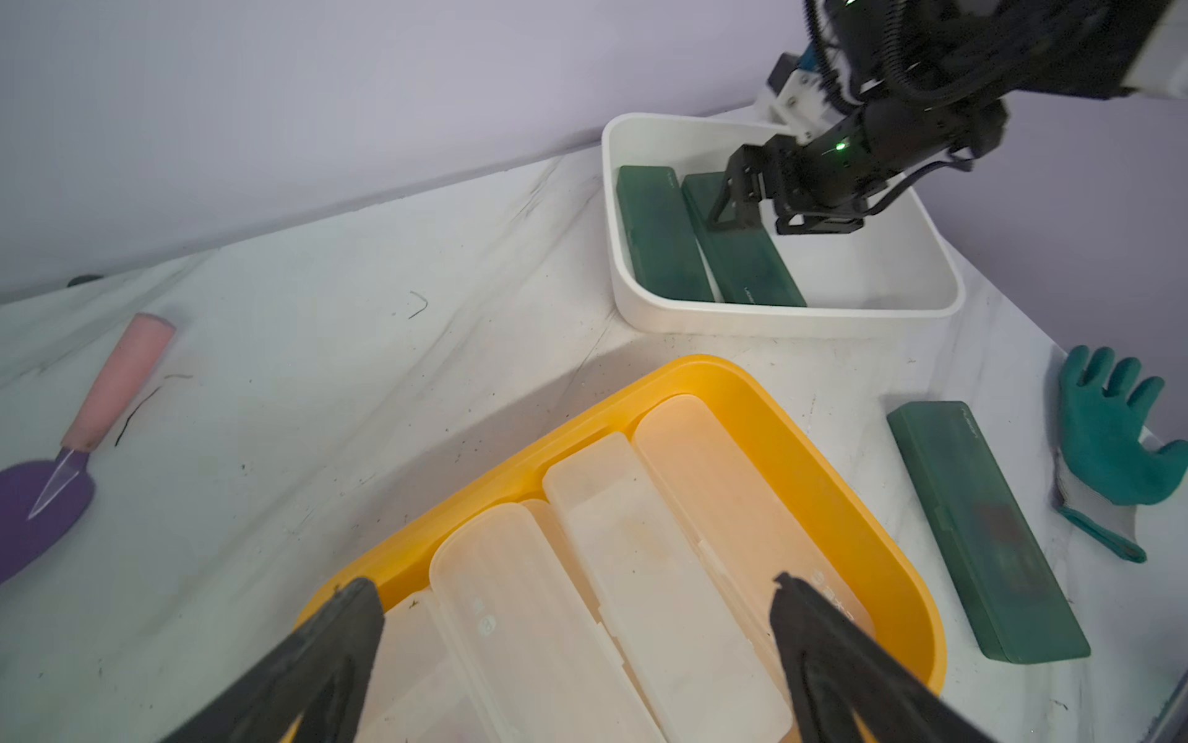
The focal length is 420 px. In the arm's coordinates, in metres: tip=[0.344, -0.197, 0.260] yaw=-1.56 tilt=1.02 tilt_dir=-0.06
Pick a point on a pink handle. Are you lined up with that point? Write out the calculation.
Pink handle: pixel (130, 364)
Where the gripper would land if it went straight down: (548, 624)
Error right in the image ≈ -0.325 m
Error up in the image ≈ 0.161 m
Image right, in the arm's axes = (cos(yaw), sin(yaw)) = (cos(-1.56), sin(-1.56)) = (0.011, -1.000)
Image up, in the arm's axes = (-sin(yaw), cos(yaw)) = (1.000, 0.011)
Move = error right × image right + error up × image up = -0.325 × (0.011, -1.000) + 0.161 × (1.000, 0.011) = (0.157, 0.327) m
Target = tip + move = (0.344, -0.197) + (0.157, 0.327) = (0.501, 0.130) m
Length of the move = √(0.157² + 0.327²) = 0.363 m
Lined up (within 0.02 m)? 0.363 ≥ 0.02, so no
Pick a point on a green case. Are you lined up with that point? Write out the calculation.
Green case: pixel (1024, 625)
Where the gripper would land if it went straight down: (548, 624)
Error right in the image ≈ 0.363 m
Error up in the image ≈ -0.001 m
Image right, in the arm's axes = (cos(yaw), sin(yaw)) = (cos(-1.56), sin(-1.56)) = (0.011, -1.000)
Image up, in the arm's axes = (-sin(yaw), cos(yaw)) = (1.000, 0.011)
Move = error right × image right + error up × image up = 0.363 × (0.011, -1.000) + (-0.001) × (1.000, 0.011) = (0.003, -0.363) m
Target = tip + move = (0.344, -0.197) + (0.003, -0.363) = (0.347, -0.560) m
Length of the move = √(0.003² + (-0.363)²) = 0.363 m
Lined up (within 0.02 m)? 0.363 ≥ 0.02, so no
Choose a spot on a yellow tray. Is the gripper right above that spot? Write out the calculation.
Yellow tray: pixel (823, 501)
Where the gripper would land if it went straight down: (548, 624)
Error right in the image ≈ 0.200 m
Error up in the image ≈ 0.073 m
Image right, in the arm's axes = (cos(yaw), sin(yaw)) = (cos(-1.56), sin(-1.56)) = (0.011, -1.000)
Image up, in the arm's axes = (-sin(yaw), cos(yaw)) = (1.000, 0.011)
Move = error right × image right + error up × image up = 0.200 × (0.011, -1.000) + 0.073 × (1.000, 0.011) = (0.075, -0.199) m
Target = tip + move = (0.344, -0.197) + (0.075, -0.199) = (0.419, -0.396) m
Length of the move = √(0.075² + (-0.199)²) = 0.213 m
Lined up (within 0.02 m)? 0.213 ≥ 0.02, so no
